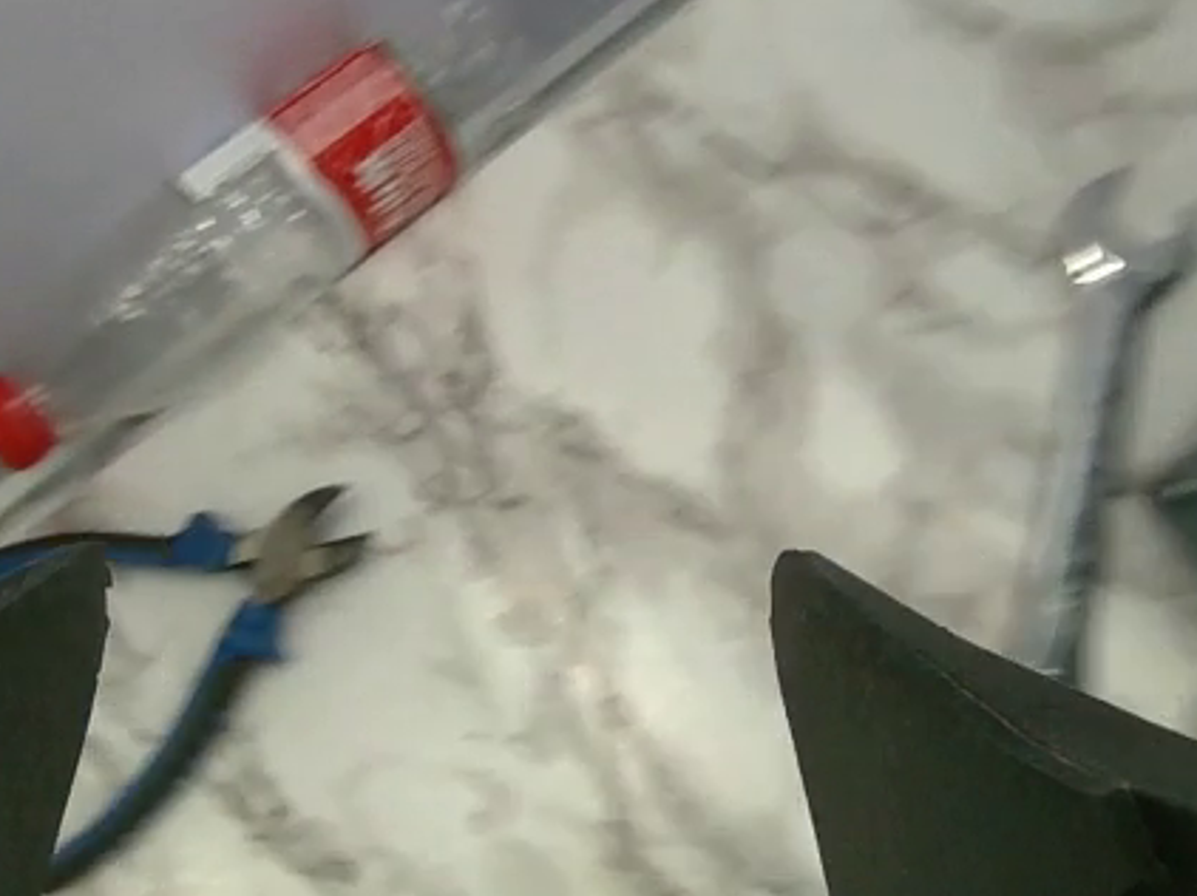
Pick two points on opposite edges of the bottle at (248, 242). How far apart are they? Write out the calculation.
Physical span ~ 6.0 cm
Edges: (193, 169), (296, 307)
Span in the image = sqrt((296 - 193)**2 + (307 - 169)**2) = 172 px
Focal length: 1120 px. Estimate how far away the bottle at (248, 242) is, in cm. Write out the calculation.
Distance from the camera = focal length * physical span / span in the image = 1120 * 6.0 / 172 = 39.1 cm
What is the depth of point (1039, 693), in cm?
9.4
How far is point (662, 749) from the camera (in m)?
0.34
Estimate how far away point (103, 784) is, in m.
0.36
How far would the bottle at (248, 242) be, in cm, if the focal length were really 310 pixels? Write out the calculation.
Distance from the camera = focal length * physical span / span in the image = 310 * 6.0 / 172 = 10.8 cm
